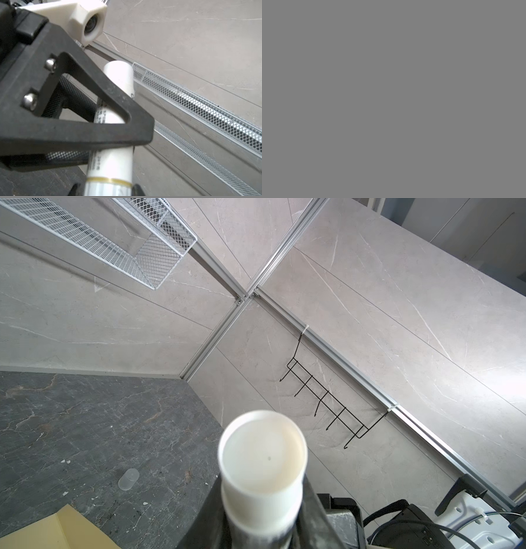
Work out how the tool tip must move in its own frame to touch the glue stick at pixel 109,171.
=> Right: 0.2 cm, up: 1.6 cm, back: 0.1 cm.
